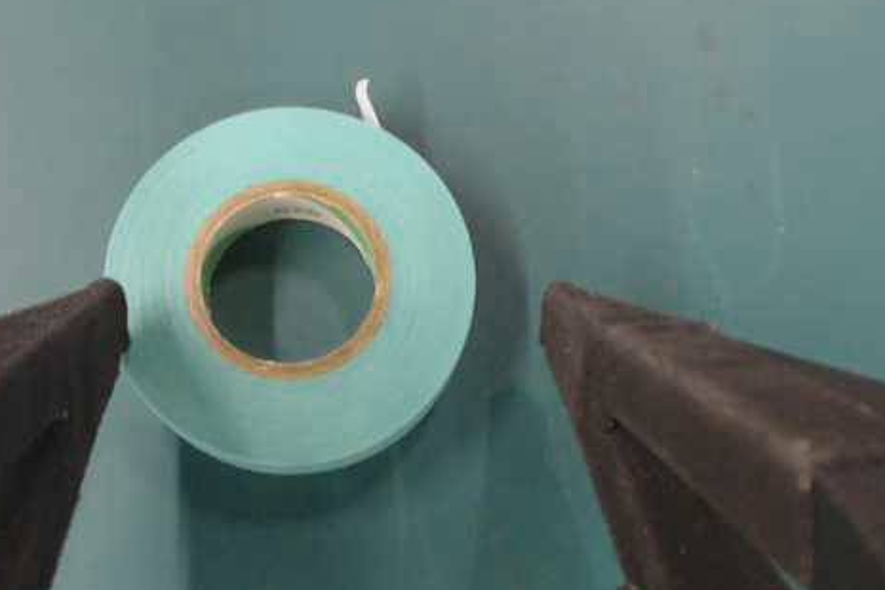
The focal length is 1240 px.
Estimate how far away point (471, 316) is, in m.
0.175
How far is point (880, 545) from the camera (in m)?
0.080
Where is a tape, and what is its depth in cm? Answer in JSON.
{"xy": [259, 168], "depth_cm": 18.3}
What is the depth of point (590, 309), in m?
0.137
